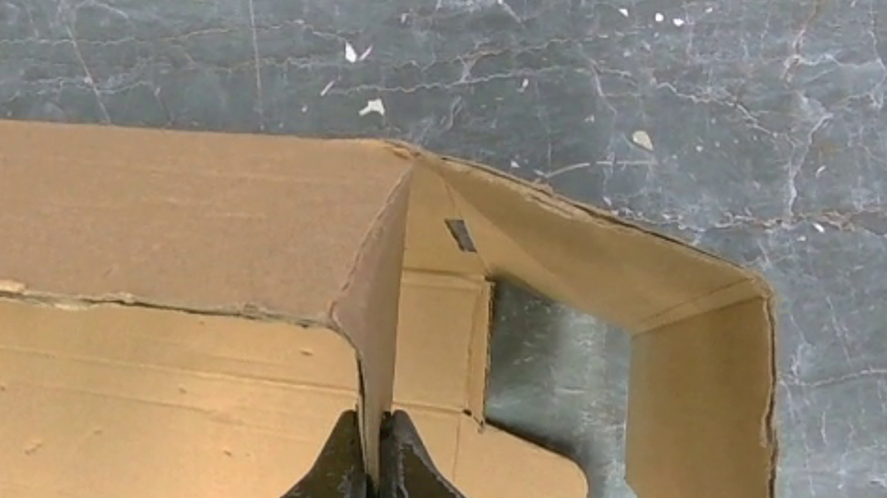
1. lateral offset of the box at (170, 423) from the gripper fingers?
10.3 centimetres left
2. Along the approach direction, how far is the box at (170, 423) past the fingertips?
11.6 centimetres
